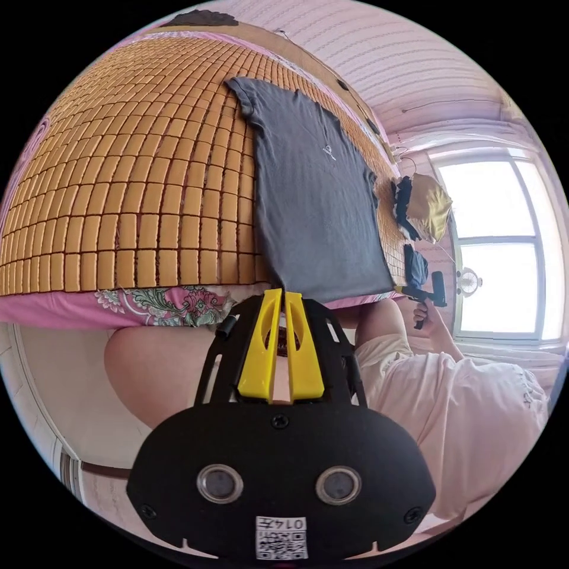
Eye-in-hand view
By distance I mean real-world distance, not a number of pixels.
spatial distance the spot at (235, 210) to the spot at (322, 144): 0.474 m.
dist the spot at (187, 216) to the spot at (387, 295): 0.983 m.
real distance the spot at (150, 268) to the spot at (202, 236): 0.094 m.
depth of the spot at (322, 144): 0.455 m.
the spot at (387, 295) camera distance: 0.857 m.
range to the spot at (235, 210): 0.271 m.
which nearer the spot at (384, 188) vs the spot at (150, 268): The spot at (150, 268).
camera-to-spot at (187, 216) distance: 0.219 m.
